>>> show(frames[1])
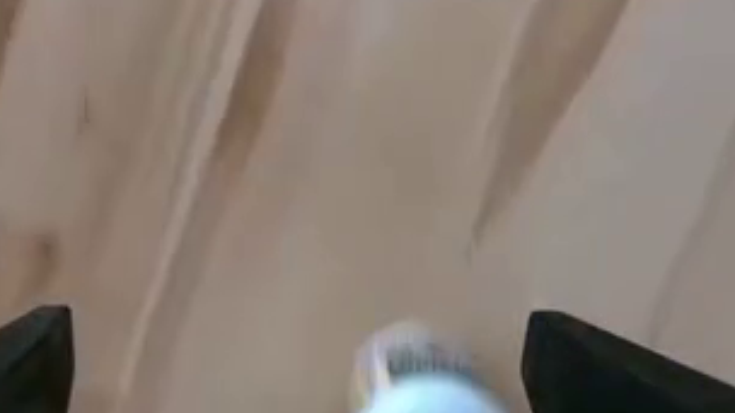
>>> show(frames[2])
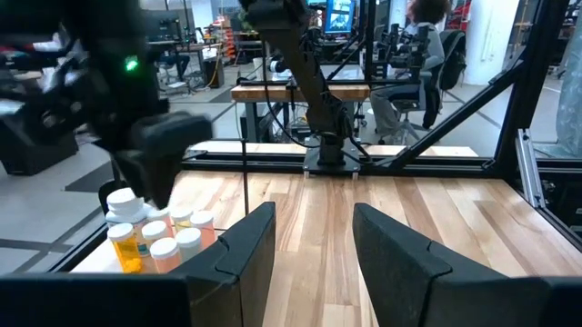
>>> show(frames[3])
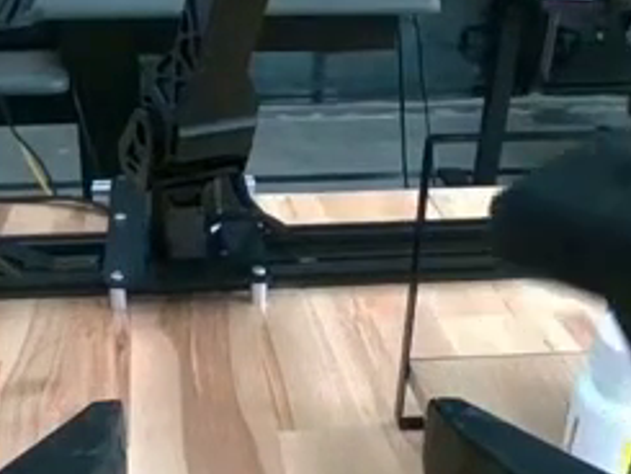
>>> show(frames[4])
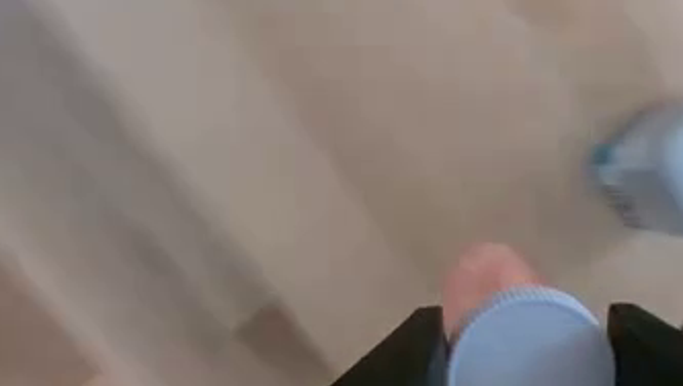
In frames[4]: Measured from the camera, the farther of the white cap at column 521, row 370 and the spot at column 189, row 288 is the spot at column 189, row 288.
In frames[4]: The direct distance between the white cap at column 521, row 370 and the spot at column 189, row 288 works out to 18.6 centimeters.
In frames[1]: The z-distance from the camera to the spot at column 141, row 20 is 31.3 centimeters.
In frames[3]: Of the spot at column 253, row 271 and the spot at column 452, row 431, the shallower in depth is the spot at column 452, row 431.
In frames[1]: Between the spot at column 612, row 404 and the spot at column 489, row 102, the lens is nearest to the spot at column 612, row 404.
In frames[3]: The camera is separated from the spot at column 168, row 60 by 57.2 centimeters.
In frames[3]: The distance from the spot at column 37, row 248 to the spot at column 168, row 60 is 19.1 centimeters.
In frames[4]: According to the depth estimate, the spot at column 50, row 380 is 26.4 centimeters from the camera.
